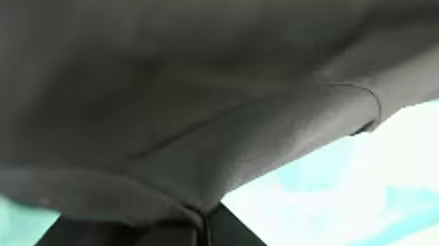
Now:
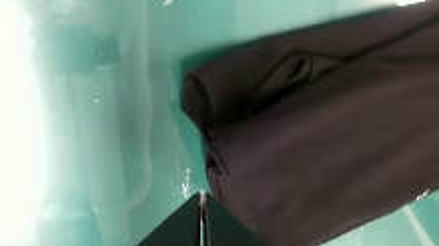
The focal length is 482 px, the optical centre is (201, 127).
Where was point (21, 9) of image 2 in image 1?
out of view
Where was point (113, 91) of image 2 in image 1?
out of view
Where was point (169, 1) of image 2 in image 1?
out of view
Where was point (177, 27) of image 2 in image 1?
out of view
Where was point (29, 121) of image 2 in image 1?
out of view
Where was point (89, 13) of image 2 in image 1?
out of view
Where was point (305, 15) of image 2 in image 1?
out of view
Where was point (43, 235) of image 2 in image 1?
out of view
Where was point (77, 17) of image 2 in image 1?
out of view
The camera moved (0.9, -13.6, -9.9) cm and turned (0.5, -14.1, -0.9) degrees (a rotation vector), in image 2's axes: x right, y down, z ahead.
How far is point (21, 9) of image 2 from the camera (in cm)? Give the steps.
In image 1: out of view, so can't triangulate
Depth ≈ 32.9 cm
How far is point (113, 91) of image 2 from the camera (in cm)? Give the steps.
In image 1: out of view, so can't triangulate
Depth ≈ 36.2 cm
